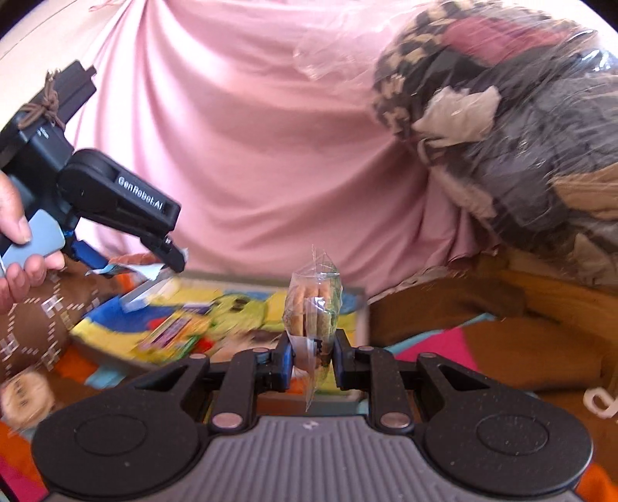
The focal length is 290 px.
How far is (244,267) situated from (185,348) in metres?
0.223

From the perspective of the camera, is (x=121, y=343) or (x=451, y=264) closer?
(x=121, y=343)

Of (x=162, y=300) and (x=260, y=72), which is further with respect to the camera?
(x=260, y=72)

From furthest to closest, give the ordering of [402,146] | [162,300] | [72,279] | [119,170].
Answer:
[402,146], [162,300], [72,279], [119,170]

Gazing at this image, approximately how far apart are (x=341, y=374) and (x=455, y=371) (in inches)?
1.57

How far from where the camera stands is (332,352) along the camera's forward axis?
0.122 metres

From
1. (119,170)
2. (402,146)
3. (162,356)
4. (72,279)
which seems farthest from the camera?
(402,146)

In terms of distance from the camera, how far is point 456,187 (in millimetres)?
364

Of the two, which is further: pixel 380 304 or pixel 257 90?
pixel 257 90

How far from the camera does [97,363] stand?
0.883 ft

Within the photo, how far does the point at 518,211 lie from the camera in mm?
259

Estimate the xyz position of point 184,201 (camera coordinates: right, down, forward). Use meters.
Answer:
(-0.236, -0.125, 0.483)

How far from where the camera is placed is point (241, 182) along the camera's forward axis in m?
0.487

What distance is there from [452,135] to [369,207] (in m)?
0.223

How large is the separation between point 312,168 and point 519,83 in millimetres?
372

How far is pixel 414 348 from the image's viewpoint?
256 millimetres

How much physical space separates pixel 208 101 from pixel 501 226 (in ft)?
1.839

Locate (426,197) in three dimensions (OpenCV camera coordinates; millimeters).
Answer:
(218, -135, 503)

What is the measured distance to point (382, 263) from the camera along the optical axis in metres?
0.468

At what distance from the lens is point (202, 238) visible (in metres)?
0.472

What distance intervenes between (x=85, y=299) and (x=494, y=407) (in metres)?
0.448

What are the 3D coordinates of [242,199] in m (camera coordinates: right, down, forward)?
(-0.123, -0.122, 0.483)

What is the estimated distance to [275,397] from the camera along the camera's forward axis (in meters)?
0.202
